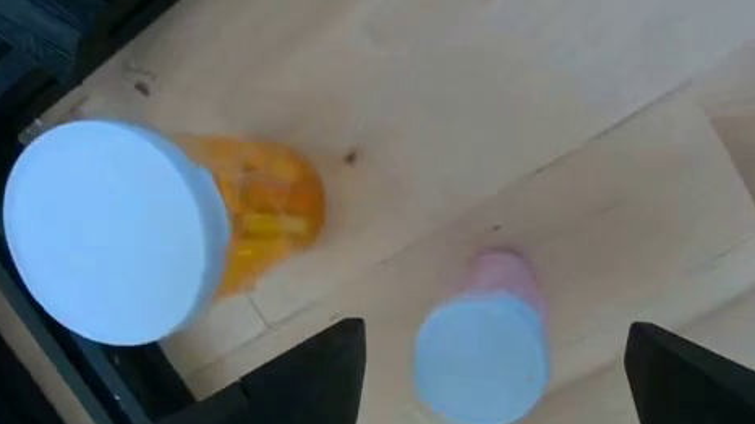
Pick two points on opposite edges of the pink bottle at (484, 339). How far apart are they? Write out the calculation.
Real size ≈ 2.5 cm
Edges: (415, 339), (546, 339)
Apparent size = 546 - 415 = 131 px
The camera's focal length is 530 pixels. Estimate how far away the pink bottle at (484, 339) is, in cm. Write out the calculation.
Distance from the camera = focal length · real size / apparent size = 530 · 2.5 / 131 = 10.1 cm
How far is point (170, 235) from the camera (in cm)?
10.0
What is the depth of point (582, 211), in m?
0.152
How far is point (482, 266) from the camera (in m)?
0.147
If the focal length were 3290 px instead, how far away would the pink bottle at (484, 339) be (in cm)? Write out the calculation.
Distance from the camera = focal length · real size / apparent size = 3290 · 2.5 / 131 = 62.8 cm
